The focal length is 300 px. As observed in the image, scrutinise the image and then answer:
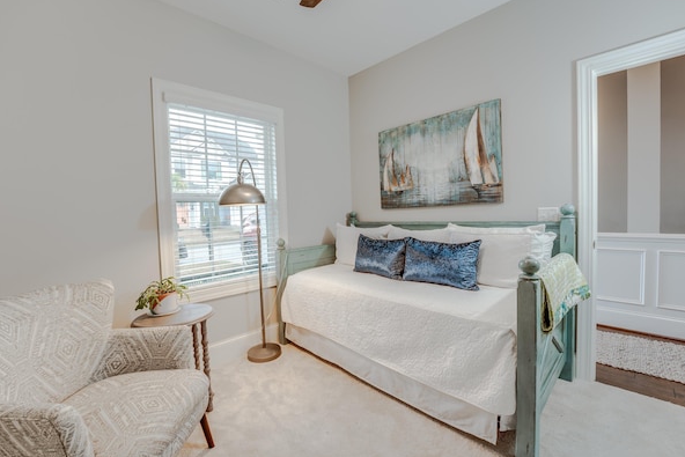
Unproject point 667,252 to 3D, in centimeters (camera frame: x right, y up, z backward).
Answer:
(278, -21, -246)

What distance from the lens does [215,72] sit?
2.36m

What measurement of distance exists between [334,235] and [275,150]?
1070mm

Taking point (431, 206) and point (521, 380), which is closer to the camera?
point (521, 380)

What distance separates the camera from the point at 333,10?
7.22 feet

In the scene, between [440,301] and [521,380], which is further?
[440,301]

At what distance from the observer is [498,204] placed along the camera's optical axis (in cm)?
228

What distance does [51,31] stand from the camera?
173 cm

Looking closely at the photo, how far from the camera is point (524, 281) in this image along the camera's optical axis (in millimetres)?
1219

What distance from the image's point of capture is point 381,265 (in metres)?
2.35

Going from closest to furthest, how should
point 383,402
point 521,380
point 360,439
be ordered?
point 521,380 → point 360,439 → point 383,402

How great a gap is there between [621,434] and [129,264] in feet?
9.77

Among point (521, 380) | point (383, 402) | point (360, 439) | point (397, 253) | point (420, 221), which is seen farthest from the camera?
point (420, 221)

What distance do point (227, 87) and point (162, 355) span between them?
2.01 meters

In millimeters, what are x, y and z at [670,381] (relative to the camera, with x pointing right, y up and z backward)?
(2117, -983, -1866)

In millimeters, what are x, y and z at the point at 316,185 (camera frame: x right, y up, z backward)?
(-261, 441, -3045)

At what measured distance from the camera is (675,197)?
249cm

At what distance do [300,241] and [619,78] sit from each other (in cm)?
343

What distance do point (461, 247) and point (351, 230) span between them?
1153mm

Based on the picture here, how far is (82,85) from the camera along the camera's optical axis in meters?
1.83

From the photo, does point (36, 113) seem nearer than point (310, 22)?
Yes

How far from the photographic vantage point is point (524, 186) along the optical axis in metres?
2.14

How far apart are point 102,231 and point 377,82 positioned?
2.66m
